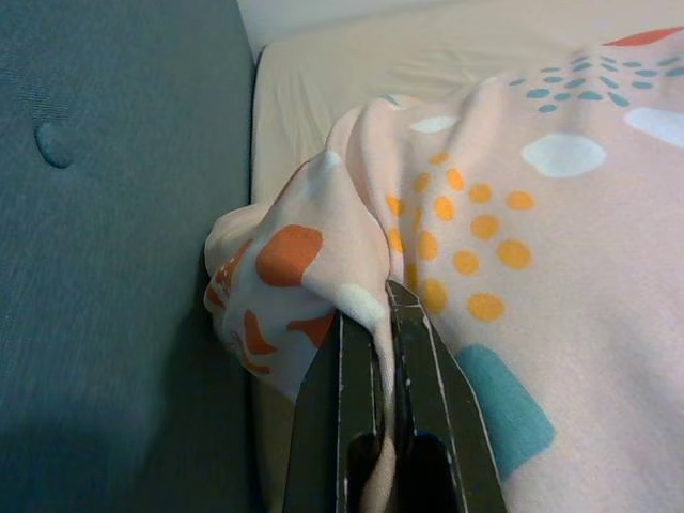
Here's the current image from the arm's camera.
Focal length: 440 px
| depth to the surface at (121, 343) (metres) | 0.221 |
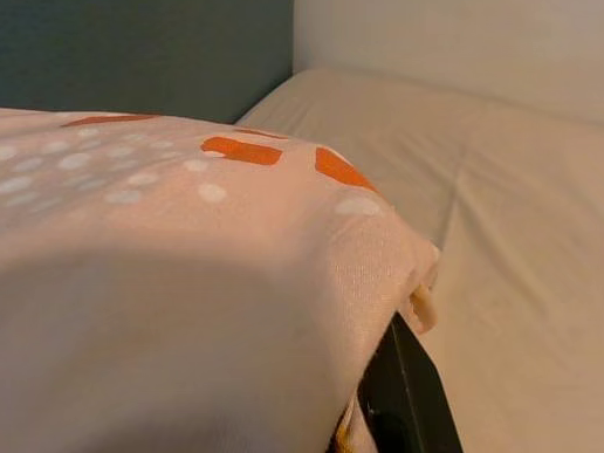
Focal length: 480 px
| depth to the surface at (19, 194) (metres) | 0.107 |
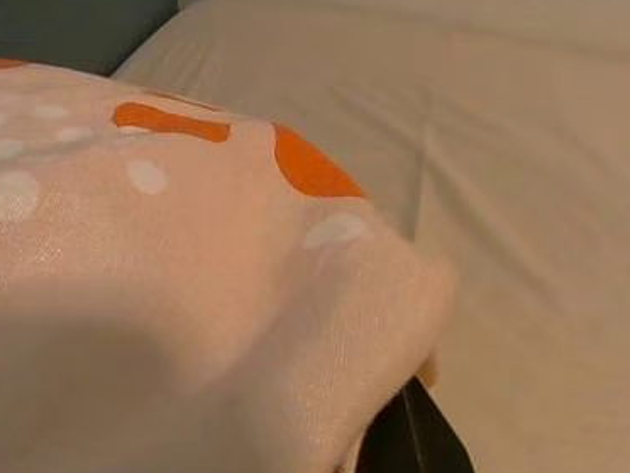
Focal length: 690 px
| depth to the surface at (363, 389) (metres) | 0.070 |
